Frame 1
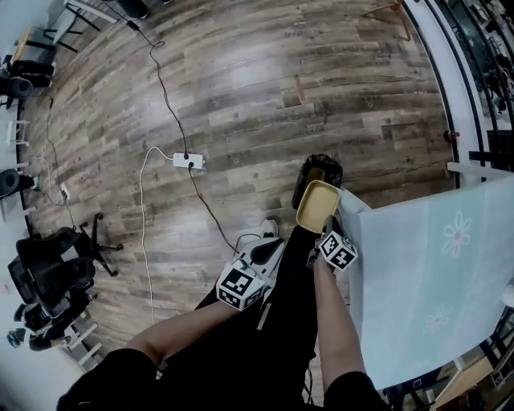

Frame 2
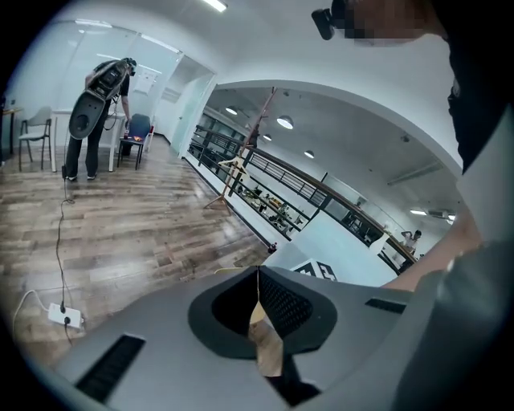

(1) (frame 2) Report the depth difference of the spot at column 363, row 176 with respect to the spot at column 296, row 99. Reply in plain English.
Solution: 132 centimeters farther.
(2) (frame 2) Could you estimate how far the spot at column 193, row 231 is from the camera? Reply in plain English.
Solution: 112 centimeters from the camera.
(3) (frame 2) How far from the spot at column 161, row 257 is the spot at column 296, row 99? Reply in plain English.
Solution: Somewhere around 534 centimeters.
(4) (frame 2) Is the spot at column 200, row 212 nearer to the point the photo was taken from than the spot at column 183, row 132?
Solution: Yes.
